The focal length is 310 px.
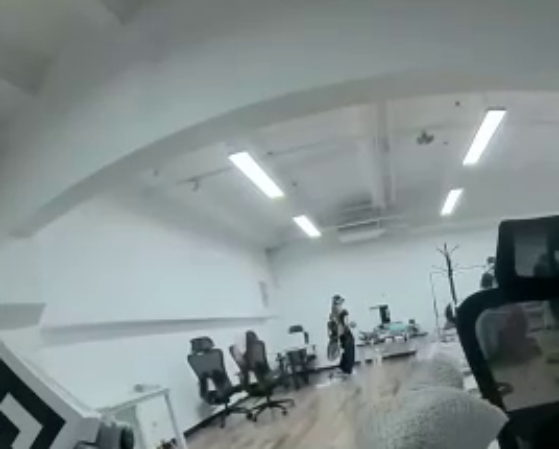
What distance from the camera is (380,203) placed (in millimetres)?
5349

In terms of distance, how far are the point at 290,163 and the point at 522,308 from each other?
13.716ft

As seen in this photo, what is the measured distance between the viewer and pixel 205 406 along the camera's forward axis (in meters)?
3.975

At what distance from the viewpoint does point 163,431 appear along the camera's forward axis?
317.9 cm

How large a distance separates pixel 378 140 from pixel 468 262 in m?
2.427

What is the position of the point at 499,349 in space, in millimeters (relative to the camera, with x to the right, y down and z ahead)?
(387, 205, 438)

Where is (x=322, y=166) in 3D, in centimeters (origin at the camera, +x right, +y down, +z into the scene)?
(55.6, -80.9, 459.2)

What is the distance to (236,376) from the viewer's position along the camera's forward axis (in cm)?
419.5

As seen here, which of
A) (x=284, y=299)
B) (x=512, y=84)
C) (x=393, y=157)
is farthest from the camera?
(x=284, y=299)

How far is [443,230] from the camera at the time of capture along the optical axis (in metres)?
4.861

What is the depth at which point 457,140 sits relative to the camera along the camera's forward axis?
387.3 cm

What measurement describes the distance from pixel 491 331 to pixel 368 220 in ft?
16.487

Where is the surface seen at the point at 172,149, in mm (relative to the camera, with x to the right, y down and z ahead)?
(-615, -439, 1997)

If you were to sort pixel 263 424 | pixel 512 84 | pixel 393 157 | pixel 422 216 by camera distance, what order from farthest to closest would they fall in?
pixel 422 216 → pixel 393 157 → pixel 263 424 → pixel 512 84

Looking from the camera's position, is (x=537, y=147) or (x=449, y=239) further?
(x=449, y=239)

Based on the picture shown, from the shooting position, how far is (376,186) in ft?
16.772

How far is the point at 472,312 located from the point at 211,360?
3953 mm

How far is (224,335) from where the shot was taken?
4.993 meters

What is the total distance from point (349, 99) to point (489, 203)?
426.8 cm

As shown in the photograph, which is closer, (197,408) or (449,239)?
(197,408)

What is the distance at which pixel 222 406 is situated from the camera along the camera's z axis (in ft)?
13.686

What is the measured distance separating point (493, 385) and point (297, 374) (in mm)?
5084

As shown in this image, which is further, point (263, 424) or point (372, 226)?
point (372, 226)
